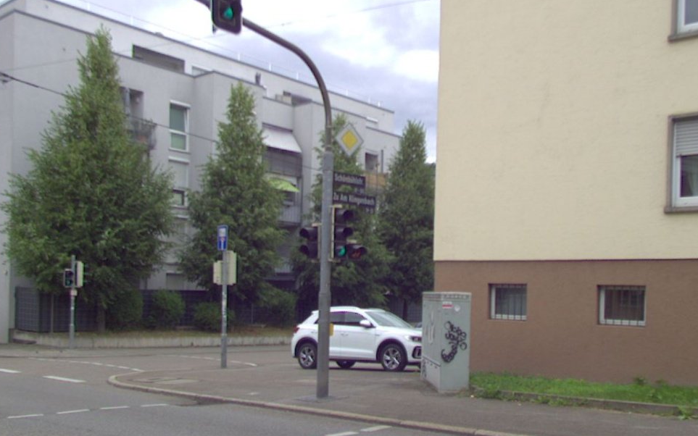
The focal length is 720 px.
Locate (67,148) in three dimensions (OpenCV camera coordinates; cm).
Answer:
(-1169, -278, 3024)

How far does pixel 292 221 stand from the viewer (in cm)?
4080

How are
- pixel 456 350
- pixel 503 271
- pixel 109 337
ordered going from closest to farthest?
pixel 456 350
pixel 503 271
pixel 109 337

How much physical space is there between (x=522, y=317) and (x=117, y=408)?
25.7 ft

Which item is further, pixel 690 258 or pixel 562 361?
pixel 562 361

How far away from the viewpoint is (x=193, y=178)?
36.7 m

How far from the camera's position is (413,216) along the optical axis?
3929 cm

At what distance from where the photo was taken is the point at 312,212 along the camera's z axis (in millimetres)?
37407

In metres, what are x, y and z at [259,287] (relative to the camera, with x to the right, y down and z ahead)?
(-3.89, 2.95, 31.38)

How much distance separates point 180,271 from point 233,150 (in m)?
5.94

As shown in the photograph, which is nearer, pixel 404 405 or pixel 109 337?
pixel 404 405

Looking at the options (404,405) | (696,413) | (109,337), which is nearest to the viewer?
(696,413)

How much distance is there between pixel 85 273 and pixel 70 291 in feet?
2.84

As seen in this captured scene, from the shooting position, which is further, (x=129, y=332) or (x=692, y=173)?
(x=129, y=332)

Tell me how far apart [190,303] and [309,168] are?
12190 mm

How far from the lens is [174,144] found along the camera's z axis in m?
37.9

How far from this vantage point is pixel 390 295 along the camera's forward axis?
42.6 m

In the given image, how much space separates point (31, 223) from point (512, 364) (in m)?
20.1

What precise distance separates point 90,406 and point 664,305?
9.72 meters

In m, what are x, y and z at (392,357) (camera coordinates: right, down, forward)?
(1.00, 3.16, 16.58)

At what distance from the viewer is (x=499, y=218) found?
1469cm

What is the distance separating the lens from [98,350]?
2576 centimetres

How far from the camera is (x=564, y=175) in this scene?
13.8 meters
